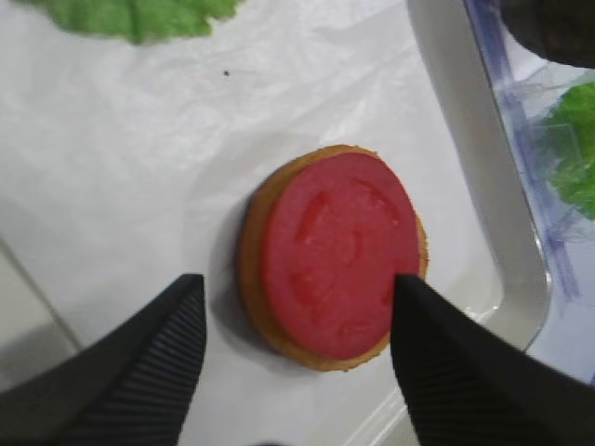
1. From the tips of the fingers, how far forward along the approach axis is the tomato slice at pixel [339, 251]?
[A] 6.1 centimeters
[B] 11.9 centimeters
[A] 6.1 centimeters
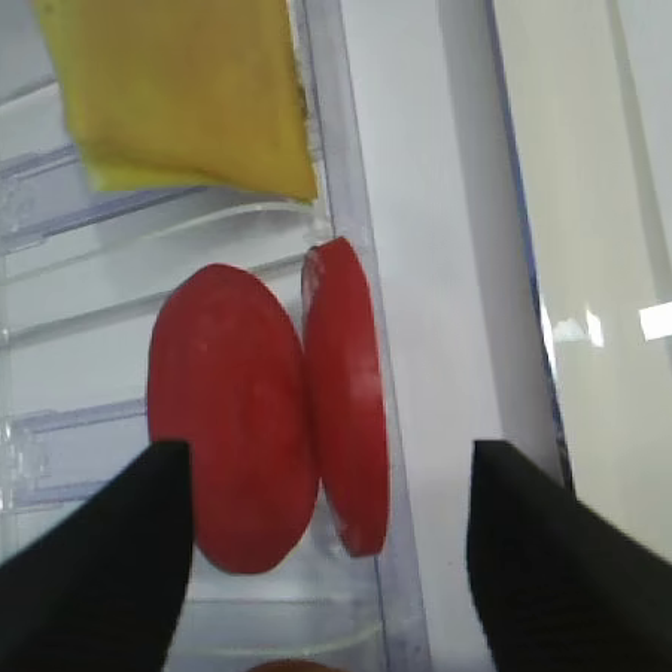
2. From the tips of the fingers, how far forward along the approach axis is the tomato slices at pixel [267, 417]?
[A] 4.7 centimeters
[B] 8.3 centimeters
[B] 8.3 centimeters
